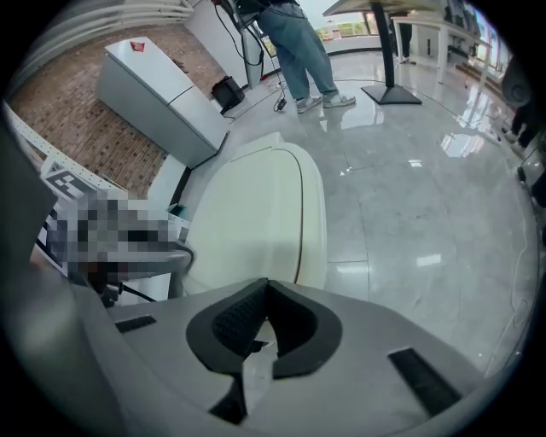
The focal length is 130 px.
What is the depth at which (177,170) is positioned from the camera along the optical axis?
127.0 cm

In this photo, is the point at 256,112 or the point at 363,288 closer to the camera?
the point at 363,288

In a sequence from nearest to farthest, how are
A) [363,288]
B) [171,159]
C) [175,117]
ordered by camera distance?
1. [363,288]
2. [175,117]
3. [171,159]

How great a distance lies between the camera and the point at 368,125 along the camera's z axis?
0.54m

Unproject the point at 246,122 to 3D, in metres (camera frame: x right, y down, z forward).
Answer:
(-0.267, -1.057, 1.201)

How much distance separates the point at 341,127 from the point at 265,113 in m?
0.87

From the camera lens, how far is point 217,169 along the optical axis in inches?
42.35

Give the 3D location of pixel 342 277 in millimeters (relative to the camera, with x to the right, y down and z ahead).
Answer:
(253, 208, 403)

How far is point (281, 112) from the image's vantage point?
97.6cm

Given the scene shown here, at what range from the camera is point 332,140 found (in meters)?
0.61

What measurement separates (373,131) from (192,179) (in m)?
1.65

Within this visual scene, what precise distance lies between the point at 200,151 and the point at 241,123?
0.58 metres

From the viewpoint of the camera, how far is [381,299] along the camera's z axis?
31.5cm

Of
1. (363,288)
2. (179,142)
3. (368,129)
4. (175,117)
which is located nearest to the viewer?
(363,288)

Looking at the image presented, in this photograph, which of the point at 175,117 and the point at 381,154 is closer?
the point at 381,154

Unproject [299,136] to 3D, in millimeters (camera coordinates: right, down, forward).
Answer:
(179, -541, 744)

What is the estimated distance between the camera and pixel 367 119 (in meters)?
0.55

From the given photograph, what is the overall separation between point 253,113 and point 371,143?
132.9 centimetres

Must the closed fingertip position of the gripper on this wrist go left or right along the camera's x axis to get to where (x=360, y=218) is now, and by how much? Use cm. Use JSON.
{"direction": "right", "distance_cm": 34.8}

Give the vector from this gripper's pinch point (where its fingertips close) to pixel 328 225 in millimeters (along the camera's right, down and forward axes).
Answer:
(236, -28, 383)

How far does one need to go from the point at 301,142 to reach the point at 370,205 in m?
0.54

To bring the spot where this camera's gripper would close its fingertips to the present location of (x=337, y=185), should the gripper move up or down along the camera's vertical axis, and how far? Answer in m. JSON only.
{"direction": "up", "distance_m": 0.202}

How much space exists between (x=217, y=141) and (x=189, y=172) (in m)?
0.60

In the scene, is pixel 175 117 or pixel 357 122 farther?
pixel 175 117

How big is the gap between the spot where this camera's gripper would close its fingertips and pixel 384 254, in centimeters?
48.0

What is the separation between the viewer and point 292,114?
0.88 meters

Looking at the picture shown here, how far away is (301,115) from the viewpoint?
82.0 cm
